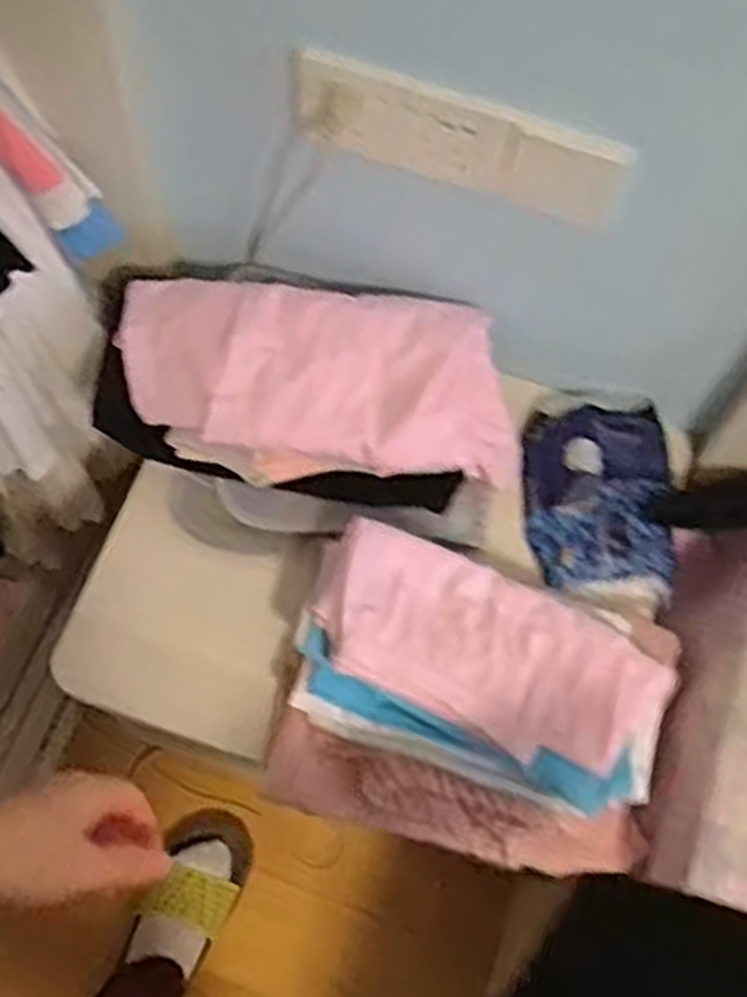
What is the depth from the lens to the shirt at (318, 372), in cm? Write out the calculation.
Opposite edges: (122, 367), (501, 394)
True size parallel to the image plane ≈ 35.0 cm
Apparent size = √((501 - 122)² + (394 - 367)²) = 380 px
Focal length ≈ 1040 px
Depth = focal length × true size / apparent size = 1040 × 35.0 / 380 = 95.8 cm
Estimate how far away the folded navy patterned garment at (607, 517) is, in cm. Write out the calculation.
Opposite edges: (602, 401), (602, 605)
True size parallel to the image plane ≈ 19.7 cm
Apparent size = 605 - 401 = 204 px
Depth = focal length × true size / apparent size = 1040 × 19.7 / 204 = 100.4 cm
